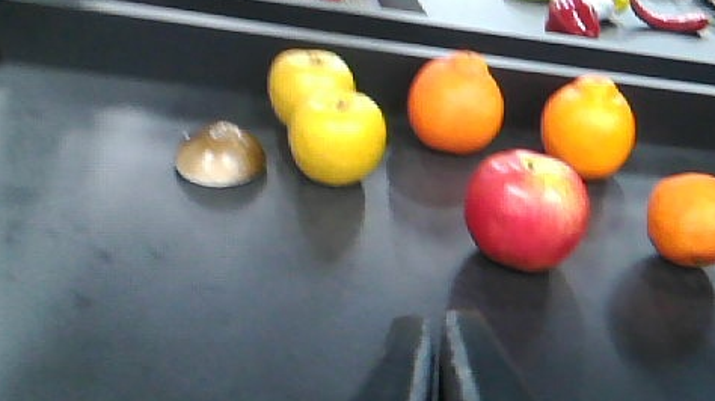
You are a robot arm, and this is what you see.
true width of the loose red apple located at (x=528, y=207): 9.6 cm.
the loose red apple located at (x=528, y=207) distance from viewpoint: 54.7 cm.
